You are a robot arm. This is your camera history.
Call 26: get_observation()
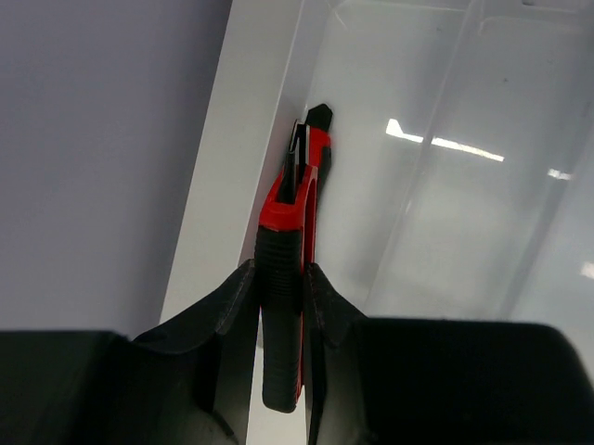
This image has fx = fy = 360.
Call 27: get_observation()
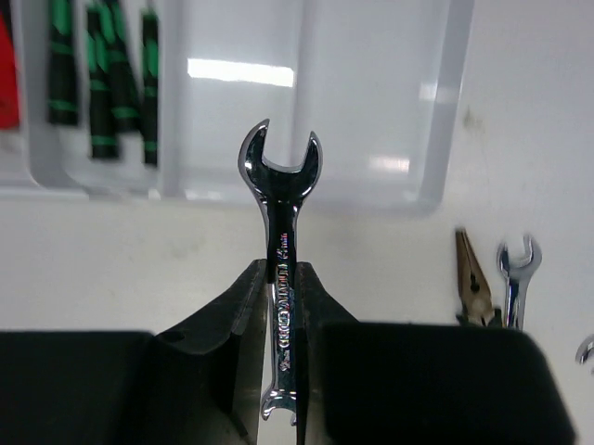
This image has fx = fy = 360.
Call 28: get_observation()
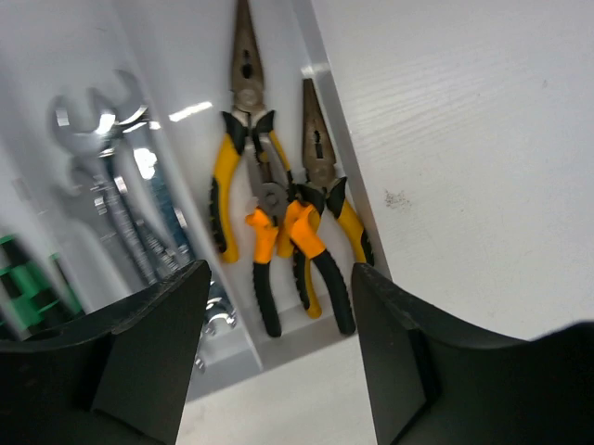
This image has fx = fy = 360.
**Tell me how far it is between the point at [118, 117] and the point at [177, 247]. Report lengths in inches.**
3 in.

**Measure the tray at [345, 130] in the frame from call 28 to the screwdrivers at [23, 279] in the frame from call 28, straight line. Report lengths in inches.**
9 in.

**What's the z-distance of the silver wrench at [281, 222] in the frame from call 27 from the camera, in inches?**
6 in.

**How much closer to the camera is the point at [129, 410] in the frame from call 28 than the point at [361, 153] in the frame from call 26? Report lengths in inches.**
7 in.

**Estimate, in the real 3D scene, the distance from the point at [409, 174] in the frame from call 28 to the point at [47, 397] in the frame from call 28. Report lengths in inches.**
10 in.

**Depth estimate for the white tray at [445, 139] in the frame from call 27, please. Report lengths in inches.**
10 in.

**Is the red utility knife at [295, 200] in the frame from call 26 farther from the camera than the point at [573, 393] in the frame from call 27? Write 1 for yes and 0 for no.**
0

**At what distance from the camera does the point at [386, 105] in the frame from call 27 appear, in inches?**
10 in.

